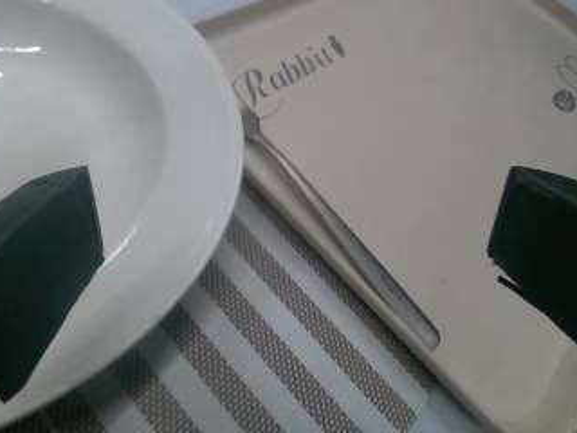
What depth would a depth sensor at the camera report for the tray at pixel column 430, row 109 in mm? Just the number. 255
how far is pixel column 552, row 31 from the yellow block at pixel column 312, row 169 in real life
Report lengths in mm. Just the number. not in frame
